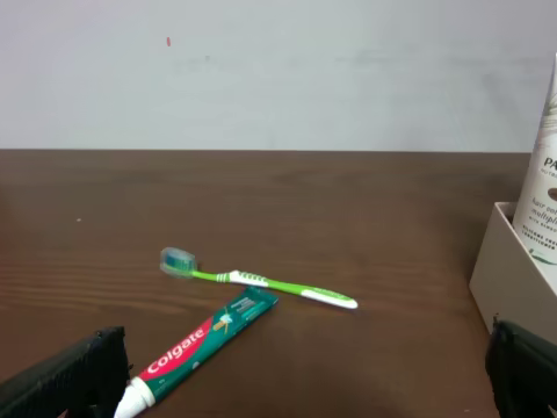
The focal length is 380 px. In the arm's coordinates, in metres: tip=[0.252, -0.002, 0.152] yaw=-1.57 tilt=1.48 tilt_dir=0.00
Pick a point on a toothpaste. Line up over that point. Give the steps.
Toothpaste: at (161, 376)
Spot straight below the gripper: below the picture
Offset right in the picture: about -0.090 m
Offset up in the picture: about 0.093 m
Picture right, in the arm's axes = (cos(yaw), sin(yaw)) = (cos(-1.57), sin(-1.57)) = (0.001, -1.000)
Picture up, in the arm's axes = (-sin(yaw), cos(yaw)) = (1.000, 0.001)
Move = offset right * picture right + offset up * picture up = -0.090 * (0.001, -1.000) + 0.093 * (1.000, 0.001) = (0.093, 0.090) m
Target = tip + move = (0.252, -0.002) + (0.093, 0.090) = (0.345, 0.088) m
Length of the move = sqrt(0.093^2 + 0.090^2) = 0.129 m
Lined up to begin with (within 0.02 m)? 0.129 >= 0.02, so no
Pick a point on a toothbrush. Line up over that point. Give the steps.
Toothbrush: at (176, 260)
Spot straight below the gripper: below the picture
Offset right in the picture: about -0.114 m
Offset up in the picture: about 0.216 m
Picture right, in the arm's axes = (cos(yaw), sin(yaw)) = (cos(-1.57), sin(-1.57)) = (0.001, -1.000)
Picture up, in the arm's axes = (-sin(yaw), cos(yaw)) = (1.000, 0.001)
Move = offset right * picture right + offset up * picture up = -0.114 * (0.001, -1.000) + 0.216 * (1.000, 0.001) = (0.216, 0.114) m
Target = tip + move = (0.252, -0.002) + (0.216, 0.114) = (0.468, 0.112) m
Length of the move = sqrt(0.216^2 + 0.114^2) = 0.244 m
Lined up to begin with (within 0.02 m)? 0.244 >= 0.02, so no
